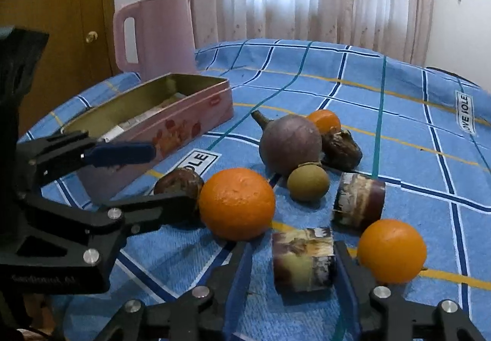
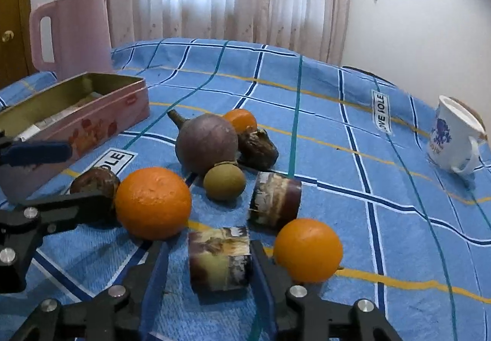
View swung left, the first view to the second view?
no
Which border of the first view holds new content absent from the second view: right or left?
left
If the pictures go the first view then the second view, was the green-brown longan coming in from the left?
no
